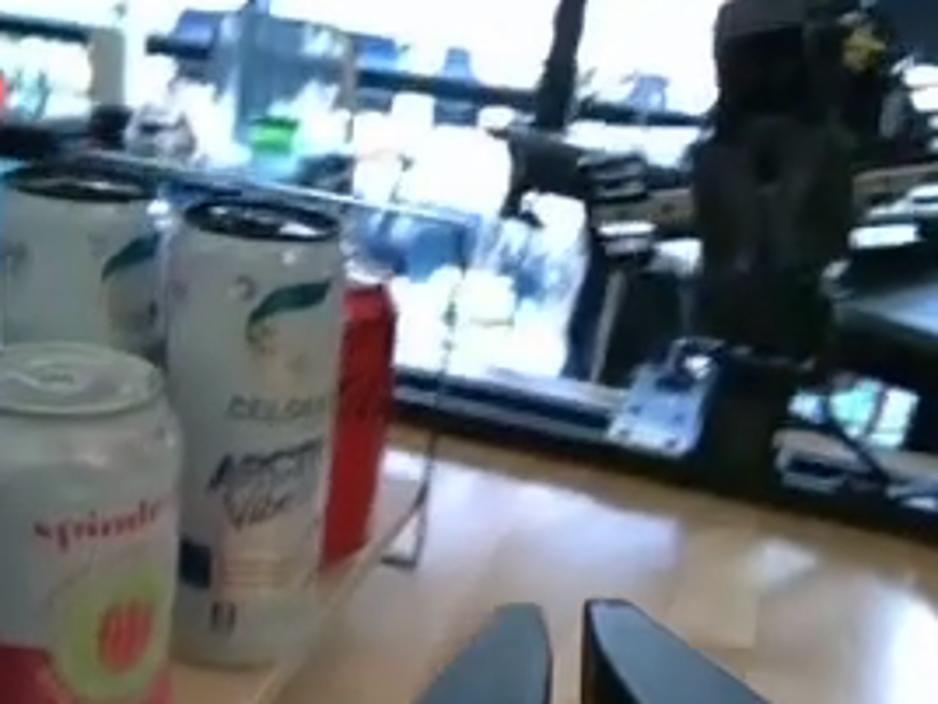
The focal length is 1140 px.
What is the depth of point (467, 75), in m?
2.87
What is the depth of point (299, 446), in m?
0.38
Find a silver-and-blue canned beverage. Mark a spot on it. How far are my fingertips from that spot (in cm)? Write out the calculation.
Where the fingertips would meet: pixel (552, 648), depth ≈ 11.0 cm
Silver-and-blue canned beverage: pixel (253, 260), depth ≈ 34.6 cm
Forward = object depth − fingertip depth = 34.6 − 11.0 = 23.6 cm
Right of the fingertips ≈ -6.9 cm
Down from the fingertips ≈ -7.7 cm
Total distance = √(forward² + right² + down²) = √(23.6² + (-6.9)² + (-7.7)²) = 25.8 cm
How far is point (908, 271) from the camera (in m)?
1.14
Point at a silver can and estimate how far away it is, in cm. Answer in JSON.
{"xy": [75, 215], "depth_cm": 36.5}
